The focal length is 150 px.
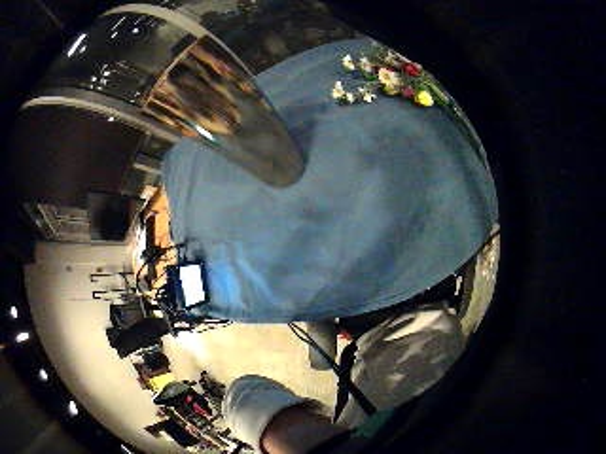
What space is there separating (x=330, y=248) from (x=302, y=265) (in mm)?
62

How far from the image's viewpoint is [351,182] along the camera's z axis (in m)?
0.225

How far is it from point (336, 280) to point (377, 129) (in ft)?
0.986

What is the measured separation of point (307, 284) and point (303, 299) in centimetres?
3.2

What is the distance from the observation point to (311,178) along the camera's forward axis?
0.263 meters

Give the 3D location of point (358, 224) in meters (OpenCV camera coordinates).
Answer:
(0.167, -0.012, 0.219)

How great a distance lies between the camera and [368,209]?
8.28 inches

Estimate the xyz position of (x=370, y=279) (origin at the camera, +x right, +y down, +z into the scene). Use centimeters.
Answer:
(18.5, 8.0, 20.3)

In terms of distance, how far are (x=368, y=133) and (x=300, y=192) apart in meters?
0.185

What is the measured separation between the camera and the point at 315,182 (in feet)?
0.853

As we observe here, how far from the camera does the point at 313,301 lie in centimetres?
25.0

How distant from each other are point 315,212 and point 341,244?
7.5cm

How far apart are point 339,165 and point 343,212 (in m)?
0.089

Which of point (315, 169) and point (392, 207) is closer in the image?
point (392, 207)

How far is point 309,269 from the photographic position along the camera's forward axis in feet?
0.853

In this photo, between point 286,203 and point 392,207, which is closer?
point 392,207

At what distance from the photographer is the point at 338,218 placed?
23.8cm

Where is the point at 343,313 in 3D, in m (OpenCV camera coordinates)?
(0.152, 0.148, 0.221)

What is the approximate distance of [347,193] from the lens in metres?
0.229

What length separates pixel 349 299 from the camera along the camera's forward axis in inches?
8.59
